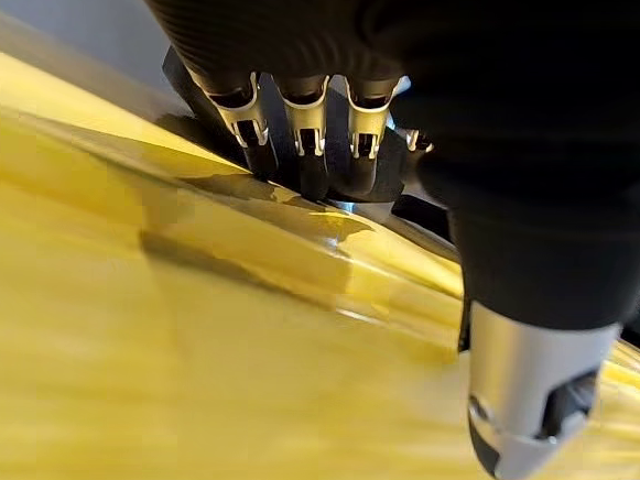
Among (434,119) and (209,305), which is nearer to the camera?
(434,119)

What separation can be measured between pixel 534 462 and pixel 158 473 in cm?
9.5

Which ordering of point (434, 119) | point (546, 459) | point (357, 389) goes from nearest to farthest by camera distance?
1. point (434, 119)
2. point (546, 459)
3. point (357, 389)

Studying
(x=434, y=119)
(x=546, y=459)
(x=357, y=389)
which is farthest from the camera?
(x=357, y=389)

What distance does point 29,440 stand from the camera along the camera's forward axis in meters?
0.078

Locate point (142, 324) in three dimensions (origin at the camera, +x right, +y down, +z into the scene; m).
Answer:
(-0.043, 0.021, 0.084)

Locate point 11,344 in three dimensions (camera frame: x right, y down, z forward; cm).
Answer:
(-6.8, 2.3, 7.6)

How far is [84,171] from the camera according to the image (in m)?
0.082

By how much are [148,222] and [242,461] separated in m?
0.072

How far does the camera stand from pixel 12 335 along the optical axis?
0.251ft

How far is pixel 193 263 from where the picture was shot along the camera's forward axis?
0.298ft

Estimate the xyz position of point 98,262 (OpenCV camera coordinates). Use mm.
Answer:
(-52, 5, 82)

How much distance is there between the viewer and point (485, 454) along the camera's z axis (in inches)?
3.32

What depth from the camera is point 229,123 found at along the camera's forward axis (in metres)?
0.142

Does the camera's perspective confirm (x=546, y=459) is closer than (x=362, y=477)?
Yes

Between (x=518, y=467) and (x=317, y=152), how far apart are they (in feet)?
0.447

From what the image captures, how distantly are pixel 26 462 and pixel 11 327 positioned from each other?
0.032 meters

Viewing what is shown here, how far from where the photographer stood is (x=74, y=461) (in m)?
0.081

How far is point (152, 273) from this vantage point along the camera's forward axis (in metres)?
0.086

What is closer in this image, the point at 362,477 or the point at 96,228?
the point at 96,228

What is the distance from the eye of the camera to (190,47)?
0.270ft
